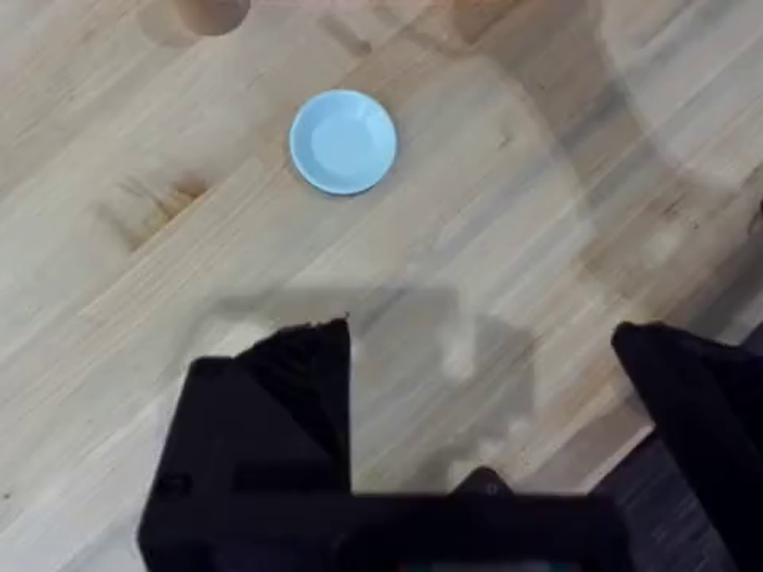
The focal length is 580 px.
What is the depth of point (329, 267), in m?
0.43
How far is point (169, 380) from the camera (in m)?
0.42
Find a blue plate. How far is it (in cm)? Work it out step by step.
Location: (342, 142)
Edge pixels: (288, 142), (398, 142)
Size in pixels = 398 - 288 = 110 px
True size: about 8.1 cm
Distance from the camera = focal length * true size / size in pixels = 580 * 8.1 / 110 = 42.7 cm
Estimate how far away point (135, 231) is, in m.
0.42
